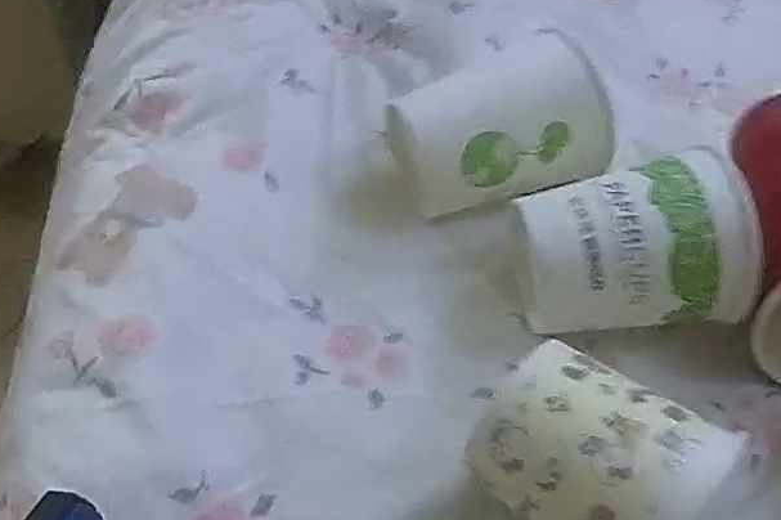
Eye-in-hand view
- Is it untrue that the green-banded paper cup seen at (628, 250) is not left of the green logo?
A. yes
B. no
- B
- After trading the spots of the green logo and the green-banded paper cup seen at (628, 250), which way would the green-banded paper cup seen at (628, 250) have moved in the picture, right or left?
A. right
B. left
- B
